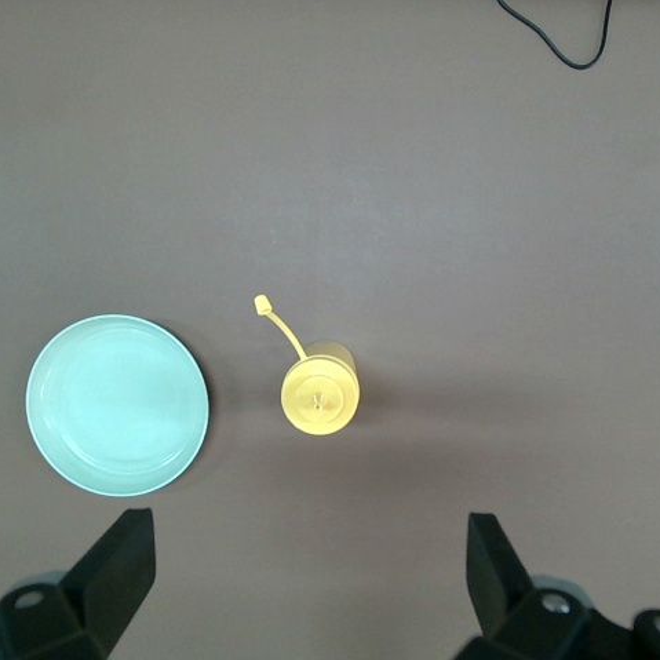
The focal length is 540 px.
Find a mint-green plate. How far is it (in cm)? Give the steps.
Position in the image: (116, 392)
Edge pixels: (26, 405), (208, 405)
Span in the image = 208 − 26 = 182 px
True span ≈ 19.6 cm
Depth = focal length × true span / span in the image = 540 × 19.6 / 182 = 58.2 cm
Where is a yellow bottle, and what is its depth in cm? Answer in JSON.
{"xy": [321, 385], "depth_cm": 41.5}
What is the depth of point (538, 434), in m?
0.584
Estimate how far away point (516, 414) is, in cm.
58.3
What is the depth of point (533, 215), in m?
0.568
